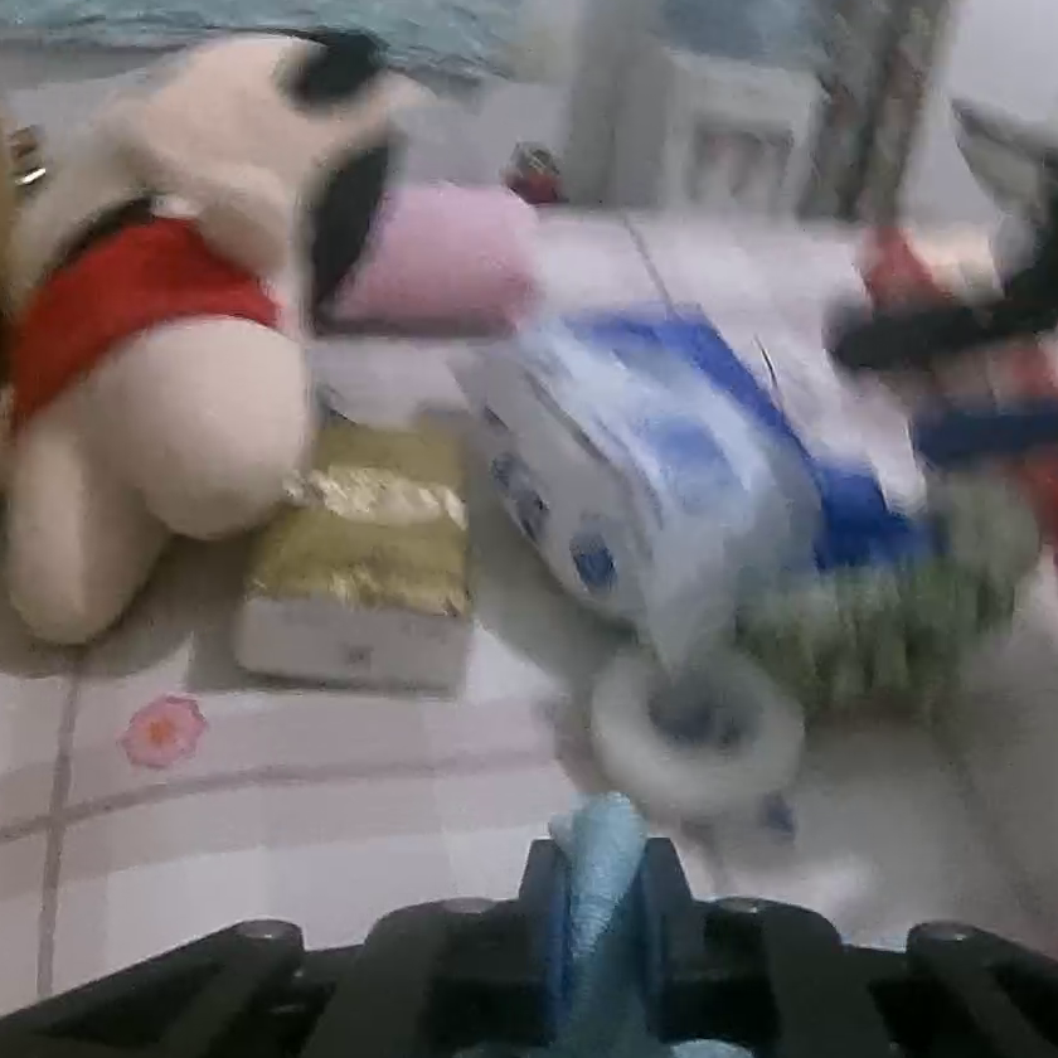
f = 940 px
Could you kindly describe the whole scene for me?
A dark gripper holds a light blue item above a pale, checked fabric surface with a pink flower print. On the surface are a cream plush toy with a red garment, a gold-and-white pack, a blue-and-white pack, a white ring-shaped roll and a pink item. The right side is blurred, with something green and some dark, red and blue shapes.

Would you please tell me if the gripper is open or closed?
Closed on something light blue

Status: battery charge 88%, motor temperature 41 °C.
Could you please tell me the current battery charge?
The battery charge is 88%.

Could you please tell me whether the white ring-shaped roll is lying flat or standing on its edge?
The white roll is lying flat.

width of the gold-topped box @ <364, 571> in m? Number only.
0.047

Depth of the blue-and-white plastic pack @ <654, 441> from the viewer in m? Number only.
0.202

